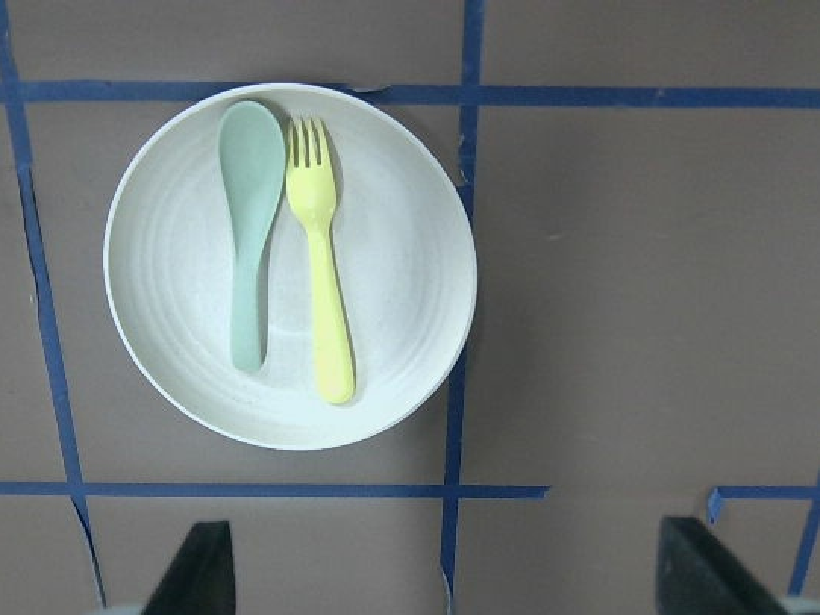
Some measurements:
Operator: Need depth of the fork located at (311, 188) from the camera.
Robot: The distance between the lens and the fork located at (311, 188) is 0.365m.
Operator: Need depth of the plate located at (402, 231) from the camera.
Robot: The distance between the lens and the plate located at (402, 231) is 0.388m.
Operator: Do you know how wide the plate located at (402, 231) is?
Robot: The real-world width of the plate located at (402, 231) is close to 0.193m.
